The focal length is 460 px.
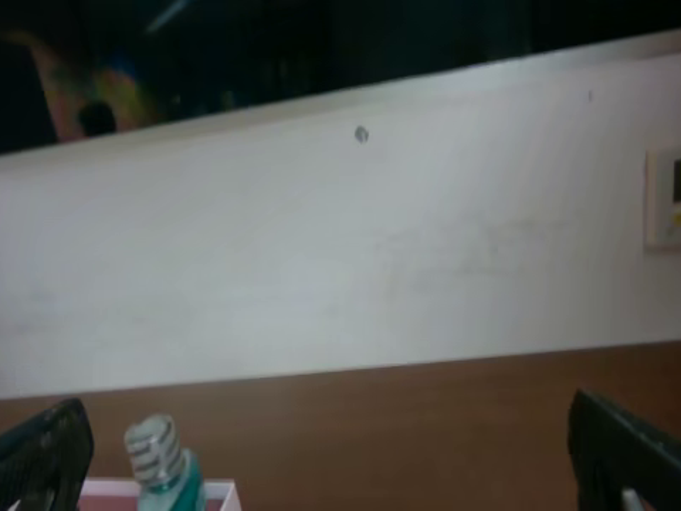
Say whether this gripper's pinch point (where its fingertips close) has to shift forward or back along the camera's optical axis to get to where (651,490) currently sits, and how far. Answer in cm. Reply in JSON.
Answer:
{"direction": "back", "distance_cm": 2.2}

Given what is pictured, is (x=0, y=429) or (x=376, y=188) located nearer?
(x=376, y=188)

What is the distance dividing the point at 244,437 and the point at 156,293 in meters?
0.255

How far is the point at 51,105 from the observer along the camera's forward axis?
63.3cm

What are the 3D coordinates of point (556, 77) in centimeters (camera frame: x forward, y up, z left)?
(55.2, 20.9, -25.3)

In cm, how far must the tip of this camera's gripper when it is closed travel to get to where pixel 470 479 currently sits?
42.1

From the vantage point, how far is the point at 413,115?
575 millimetres

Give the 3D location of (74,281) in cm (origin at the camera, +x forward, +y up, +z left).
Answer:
(67.7, -4.0, 40.7)

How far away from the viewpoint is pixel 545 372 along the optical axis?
0.608m

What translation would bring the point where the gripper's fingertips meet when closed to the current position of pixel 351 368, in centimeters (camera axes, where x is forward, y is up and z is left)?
(59.2, -13.3, -2.1)

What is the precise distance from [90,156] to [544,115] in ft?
1.957

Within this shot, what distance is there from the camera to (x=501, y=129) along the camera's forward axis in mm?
572

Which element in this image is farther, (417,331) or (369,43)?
(417,331)

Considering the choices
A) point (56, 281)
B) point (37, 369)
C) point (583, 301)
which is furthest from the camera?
point (37, 369)

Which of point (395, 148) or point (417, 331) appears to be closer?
point (395, 148)

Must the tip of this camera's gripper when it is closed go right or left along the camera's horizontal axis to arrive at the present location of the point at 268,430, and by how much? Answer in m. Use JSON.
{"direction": "left", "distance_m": 0.084}

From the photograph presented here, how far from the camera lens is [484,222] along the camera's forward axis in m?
0.607

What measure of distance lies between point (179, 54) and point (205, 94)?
61mm

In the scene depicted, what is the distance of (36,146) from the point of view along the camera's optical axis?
651 mm

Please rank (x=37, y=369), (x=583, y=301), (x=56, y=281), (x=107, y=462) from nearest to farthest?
(x=107, y=462)
(x=583, y=301)
(x=56, y=281)
(x=37, y=369)

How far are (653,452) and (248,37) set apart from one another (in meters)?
0.629

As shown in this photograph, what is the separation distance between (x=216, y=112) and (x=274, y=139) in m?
0.098

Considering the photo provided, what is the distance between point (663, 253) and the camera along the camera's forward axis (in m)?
0.602

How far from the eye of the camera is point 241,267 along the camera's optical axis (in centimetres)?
65.1

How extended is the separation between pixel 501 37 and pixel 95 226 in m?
0.602

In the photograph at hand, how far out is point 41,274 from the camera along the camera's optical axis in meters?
0.678

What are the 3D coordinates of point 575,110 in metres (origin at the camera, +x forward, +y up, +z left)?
(0.559, 0.172, -0.277)
